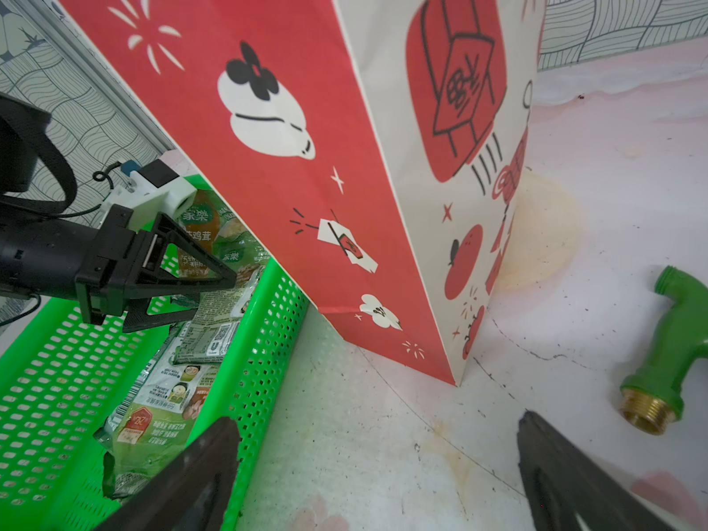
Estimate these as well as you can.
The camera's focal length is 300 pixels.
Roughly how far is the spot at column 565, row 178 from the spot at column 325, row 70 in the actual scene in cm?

30.6

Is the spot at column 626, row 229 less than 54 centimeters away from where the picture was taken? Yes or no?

Yes

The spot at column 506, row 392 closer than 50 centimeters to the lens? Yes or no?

Yes

